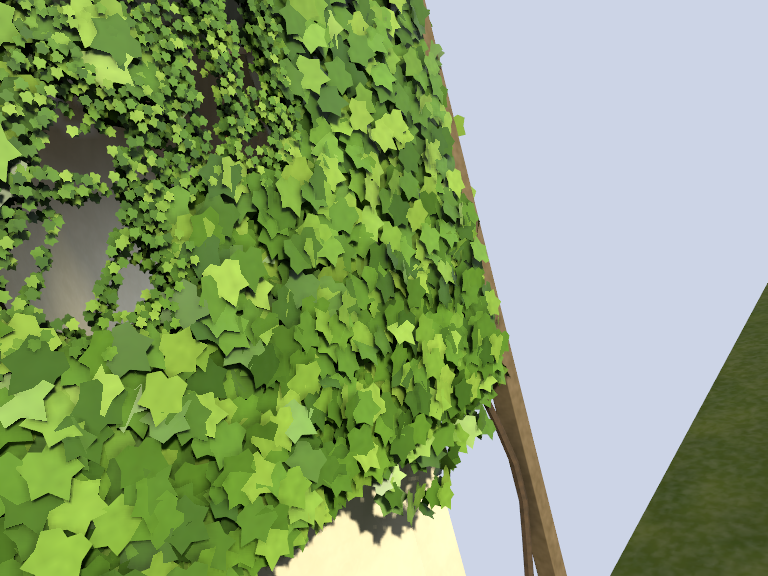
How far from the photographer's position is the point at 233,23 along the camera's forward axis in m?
1.133

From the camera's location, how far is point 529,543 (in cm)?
189.2

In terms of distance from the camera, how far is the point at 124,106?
0.967 meters

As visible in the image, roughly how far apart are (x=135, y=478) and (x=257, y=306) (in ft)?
1.199

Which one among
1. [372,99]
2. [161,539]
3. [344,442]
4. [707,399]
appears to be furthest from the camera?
[707,399]

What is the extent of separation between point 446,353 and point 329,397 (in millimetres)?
408

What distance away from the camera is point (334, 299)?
1.254m

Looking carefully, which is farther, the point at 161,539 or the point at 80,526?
the point at 161,539

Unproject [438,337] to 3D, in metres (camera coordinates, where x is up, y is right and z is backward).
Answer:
(-0.126, 0.139, -1.503)

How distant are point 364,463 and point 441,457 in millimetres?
378

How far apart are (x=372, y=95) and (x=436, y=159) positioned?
0.843 feet

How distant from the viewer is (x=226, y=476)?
1012mm

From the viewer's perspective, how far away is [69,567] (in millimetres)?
814

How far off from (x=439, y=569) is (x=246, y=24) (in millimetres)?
1652

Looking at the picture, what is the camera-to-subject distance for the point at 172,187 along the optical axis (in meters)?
1.036

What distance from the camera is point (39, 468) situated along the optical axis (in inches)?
31.73

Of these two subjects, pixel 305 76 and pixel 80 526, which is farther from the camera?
pixel 305 76

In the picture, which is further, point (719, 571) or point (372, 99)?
point (719, 571)

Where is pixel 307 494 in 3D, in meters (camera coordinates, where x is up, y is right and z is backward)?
(-0.403, -0.149, -1.150)

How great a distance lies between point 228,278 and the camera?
1056 millimetres

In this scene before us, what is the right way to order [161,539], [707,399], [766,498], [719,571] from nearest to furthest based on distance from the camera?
[161,539] < [719,571] < [766,498] < [707,399]

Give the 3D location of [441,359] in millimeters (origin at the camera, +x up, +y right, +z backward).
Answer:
(-182, 146, -1497)

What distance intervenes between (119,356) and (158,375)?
0.069 meters
